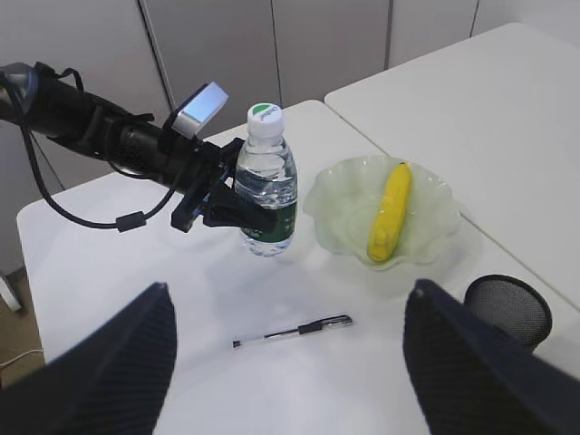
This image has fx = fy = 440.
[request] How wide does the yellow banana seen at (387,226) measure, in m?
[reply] about 0.038m
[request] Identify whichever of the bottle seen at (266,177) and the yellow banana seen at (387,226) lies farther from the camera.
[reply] the yellow banana
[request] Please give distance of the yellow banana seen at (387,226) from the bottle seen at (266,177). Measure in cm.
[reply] about 23.9cm
